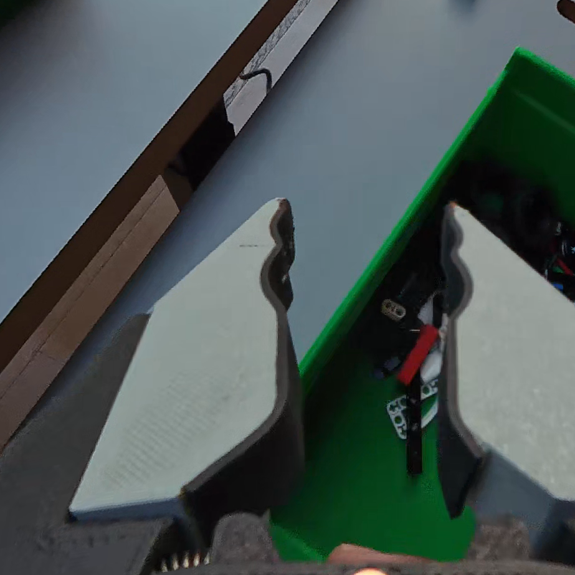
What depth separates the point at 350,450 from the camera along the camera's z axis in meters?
0.31

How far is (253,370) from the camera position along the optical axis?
0.276 feet

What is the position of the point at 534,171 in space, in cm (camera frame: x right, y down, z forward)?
(16.9, -7.9, 31.6)

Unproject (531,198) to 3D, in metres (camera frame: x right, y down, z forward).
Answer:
(0.164, -0.060, 0.311)

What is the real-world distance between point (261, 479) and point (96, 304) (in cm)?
27.5

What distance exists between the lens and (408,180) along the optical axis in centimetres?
34.7

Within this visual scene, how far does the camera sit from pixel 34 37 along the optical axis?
298mm

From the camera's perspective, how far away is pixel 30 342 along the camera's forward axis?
0.32 meters

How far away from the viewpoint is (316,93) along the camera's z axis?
0.36 metres

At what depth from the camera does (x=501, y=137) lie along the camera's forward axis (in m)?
0.31

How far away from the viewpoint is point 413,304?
0.30 m

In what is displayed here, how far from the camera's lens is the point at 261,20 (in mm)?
311

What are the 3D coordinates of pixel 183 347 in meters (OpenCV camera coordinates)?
(-0.017, 0.010, 0.091)

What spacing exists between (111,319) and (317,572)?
0.29 m
